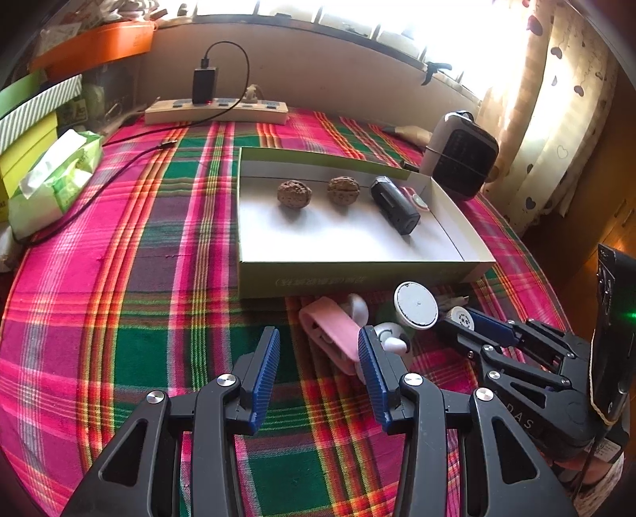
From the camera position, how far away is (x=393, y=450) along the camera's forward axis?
11.2cm

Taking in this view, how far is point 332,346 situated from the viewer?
0.132m

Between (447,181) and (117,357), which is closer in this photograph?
(117,357)

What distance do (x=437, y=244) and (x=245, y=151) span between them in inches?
8.81

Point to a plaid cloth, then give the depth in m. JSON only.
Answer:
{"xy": [119, 278], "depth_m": 0.131}

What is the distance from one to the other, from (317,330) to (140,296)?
0.119 m

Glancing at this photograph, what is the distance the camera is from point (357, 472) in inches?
3.97

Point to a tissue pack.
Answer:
(56, 175)

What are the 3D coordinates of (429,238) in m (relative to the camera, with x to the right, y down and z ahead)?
(0.124, -0.036, 0.251)

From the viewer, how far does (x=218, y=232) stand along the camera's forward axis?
0.180 m

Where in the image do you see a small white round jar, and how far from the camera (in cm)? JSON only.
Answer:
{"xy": [461, 318], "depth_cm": 16.5}

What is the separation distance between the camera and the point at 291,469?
9.6 cm

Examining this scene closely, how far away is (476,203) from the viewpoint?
1.306 ft

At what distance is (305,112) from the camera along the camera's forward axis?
1.482 feet

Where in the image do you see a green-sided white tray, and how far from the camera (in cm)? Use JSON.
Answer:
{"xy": [358, 275], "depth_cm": 15.6}

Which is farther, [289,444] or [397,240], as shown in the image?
[397,240]

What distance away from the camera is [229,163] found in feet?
0.806

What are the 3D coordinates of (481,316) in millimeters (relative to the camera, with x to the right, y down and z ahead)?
(132, 37, 164)

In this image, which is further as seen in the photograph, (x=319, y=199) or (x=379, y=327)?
(x=319, y=199)

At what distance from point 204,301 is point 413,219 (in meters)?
0.197

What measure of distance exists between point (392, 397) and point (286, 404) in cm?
7.1

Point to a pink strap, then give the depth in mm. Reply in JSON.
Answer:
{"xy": [334, 334], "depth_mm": 129}
